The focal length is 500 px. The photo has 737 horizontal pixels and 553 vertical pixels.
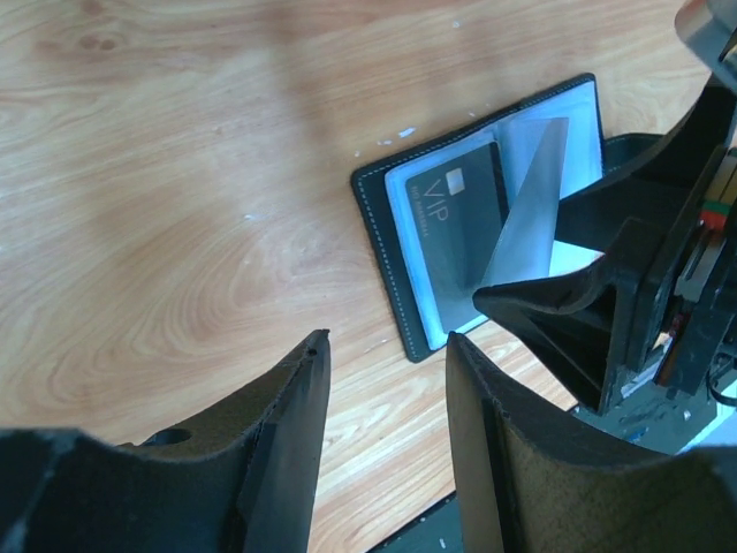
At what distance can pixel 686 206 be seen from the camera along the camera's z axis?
14.1 cm

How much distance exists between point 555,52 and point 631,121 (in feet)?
0.257

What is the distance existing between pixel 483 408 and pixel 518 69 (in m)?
0.211

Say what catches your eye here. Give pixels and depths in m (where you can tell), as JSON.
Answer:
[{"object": "clear sleeve leaf", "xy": [532, 190]}, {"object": "dark credit card", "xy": [458, 230], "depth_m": 0.243}]

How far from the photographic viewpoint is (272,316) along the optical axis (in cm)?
21.6

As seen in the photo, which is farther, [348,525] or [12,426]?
[348,525]

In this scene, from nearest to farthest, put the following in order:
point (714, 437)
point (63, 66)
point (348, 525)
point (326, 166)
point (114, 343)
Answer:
point (63, 66) → point (114, 343) → point (326, 166) → point (348, 525) → point (714, 437)

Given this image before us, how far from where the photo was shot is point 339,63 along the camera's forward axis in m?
0.204

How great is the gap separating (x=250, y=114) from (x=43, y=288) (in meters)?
0.095

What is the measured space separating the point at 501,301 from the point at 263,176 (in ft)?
0.382

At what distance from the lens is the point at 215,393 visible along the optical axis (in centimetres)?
21.2

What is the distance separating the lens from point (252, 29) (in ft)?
0.609

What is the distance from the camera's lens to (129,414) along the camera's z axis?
198mm

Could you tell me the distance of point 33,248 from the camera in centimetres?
17.0

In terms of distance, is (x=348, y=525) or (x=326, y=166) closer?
(x=326, y=166)

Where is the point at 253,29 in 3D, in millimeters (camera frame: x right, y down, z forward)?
(-42, -91, 186)

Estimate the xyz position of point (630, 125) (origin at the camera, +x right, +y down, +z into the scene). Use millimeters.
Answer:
(161, -93, 297)

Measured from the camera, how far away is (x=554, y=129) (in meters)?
0.250
